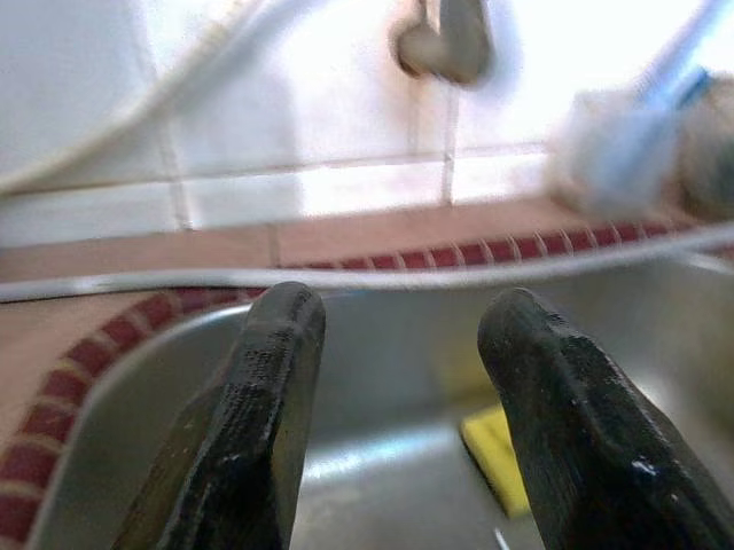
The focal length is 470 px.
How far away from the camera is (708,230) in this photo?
31.0 centimetres

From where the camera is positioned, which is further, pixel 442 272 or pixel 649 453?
pixel 442 272

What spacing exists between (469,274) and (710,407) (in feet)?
0.69

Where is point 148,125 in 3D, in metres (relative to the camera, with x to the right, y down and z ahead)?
(-0.133, -0.088, 0.275)

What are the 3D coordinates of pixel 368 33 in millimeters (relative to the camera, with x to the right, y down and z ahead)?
(-1, -147, 283)

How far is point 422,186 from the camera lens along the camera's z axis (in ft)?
1.14

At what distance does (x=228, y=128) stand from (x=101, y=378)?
163 millimetres

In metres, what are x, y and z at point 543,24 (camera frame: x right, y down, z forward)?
(0.116, -0.167, 0.310)

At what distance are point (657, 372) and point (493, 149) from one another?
211 mm

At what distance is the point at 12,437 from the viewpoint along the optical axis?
0.566 feet

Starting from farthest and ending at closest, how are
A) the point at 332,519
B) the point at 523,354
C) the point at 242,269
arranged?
the point at 332,519
the point at 242,269
the point at 523,354

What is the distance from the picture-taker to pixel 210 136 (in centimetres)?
28.9

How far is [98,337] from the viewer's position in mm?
223

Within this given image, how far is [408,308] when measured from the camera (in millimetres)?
286

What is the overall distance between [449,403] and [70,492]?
0.24 m

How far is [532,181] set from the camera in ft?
1.18

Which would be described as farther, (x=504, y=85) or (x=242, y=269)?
(x=504, y=85)

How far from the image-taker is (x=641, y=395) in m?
0.07

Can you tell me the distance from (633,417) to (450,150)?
299mm

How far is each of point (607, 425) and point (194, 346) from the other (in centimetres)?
22.3

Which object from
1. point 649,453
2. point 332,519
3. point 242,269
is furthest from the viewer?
point 332,519

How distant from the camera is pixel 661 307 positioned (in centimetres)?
32.6

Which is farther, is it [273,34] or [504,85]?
[504,85]
